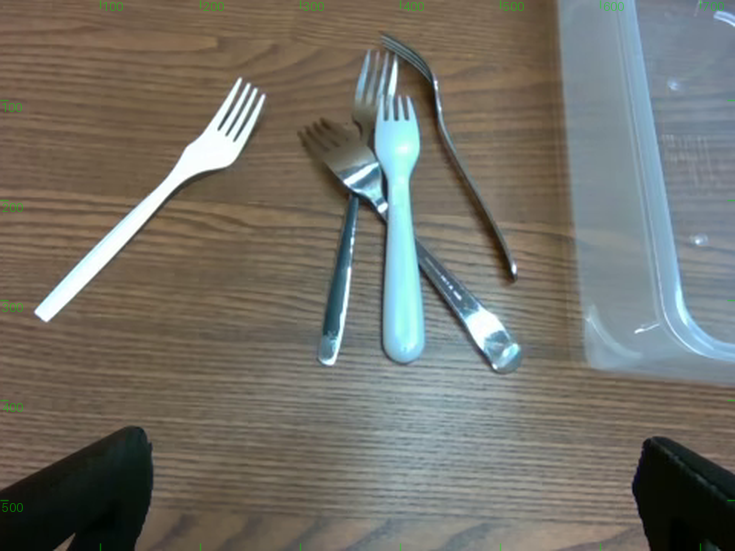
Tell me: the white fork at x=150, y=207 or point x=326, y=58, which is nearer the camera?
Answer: the white fork at x=150, y=207
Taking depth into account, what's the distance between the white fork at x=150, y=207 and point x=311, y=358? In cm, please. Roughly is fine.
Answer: 12 centimetres
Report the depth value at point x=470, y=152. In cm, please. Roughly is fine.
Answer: 31 centimetres
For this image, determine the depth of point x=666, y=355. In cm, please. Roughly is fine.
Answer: 19 centimetres
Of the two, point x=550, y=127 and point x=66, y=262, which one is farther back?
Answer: point x=550, y=127
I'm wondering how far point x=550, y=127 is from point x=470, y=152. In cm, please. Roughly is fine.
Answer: 6 centimetres
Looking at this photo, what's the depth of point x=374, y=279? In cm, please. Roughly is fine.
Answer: 28 centimetres
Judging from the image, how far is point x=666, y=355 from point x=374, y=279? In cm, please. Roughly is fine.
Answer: 15 centimetres
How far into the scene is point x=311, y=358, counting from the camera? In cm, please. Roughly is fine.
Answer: 26 centimetres
